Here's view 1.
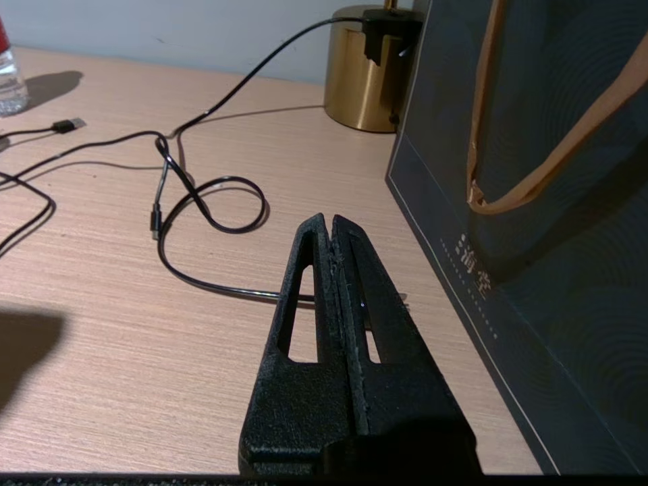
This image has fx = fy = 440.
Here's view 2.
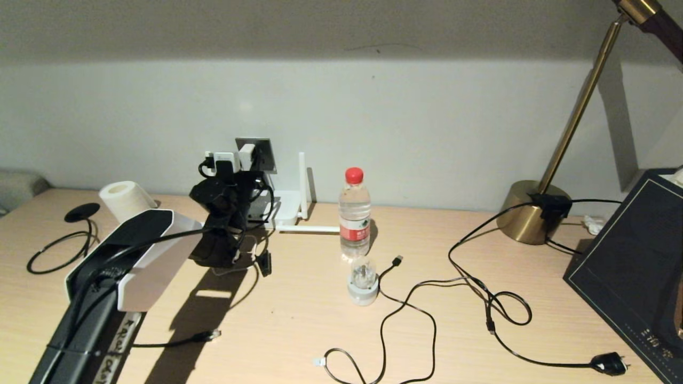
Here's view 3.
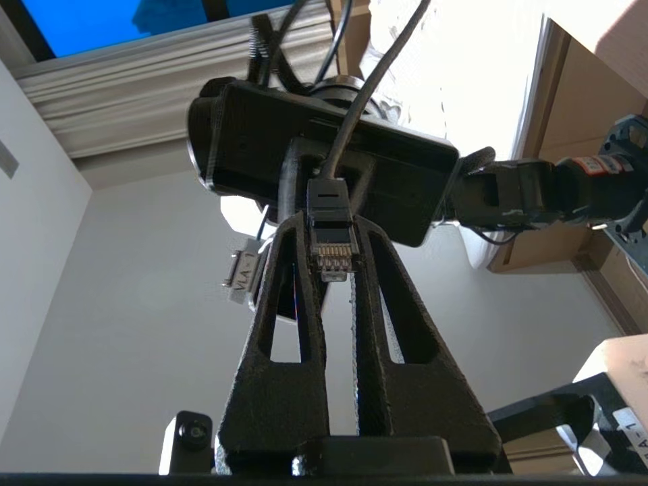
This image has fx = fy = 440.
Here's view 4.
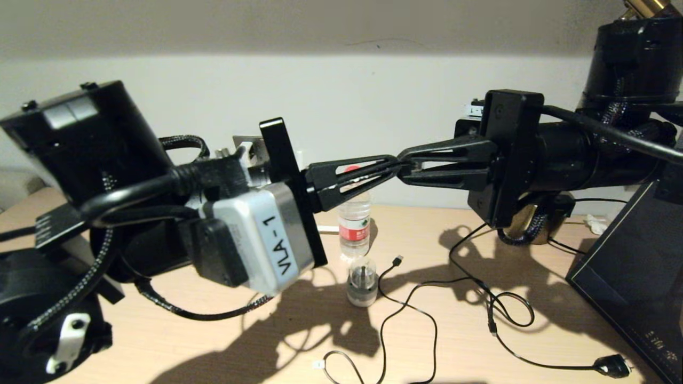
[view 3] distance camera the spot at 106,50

122.0 inches.

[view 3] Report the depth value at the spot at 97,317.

104.5 inches.

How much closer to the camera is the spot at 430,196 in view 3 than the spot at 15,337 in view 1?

2.0 inches.

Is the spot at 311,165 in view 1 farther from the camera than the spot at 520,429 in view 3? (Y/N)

Y.

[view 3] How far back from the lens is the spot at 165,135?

132.0 inches.

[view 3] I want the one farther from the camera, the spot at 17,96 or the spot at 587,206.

The spot at 17,96.

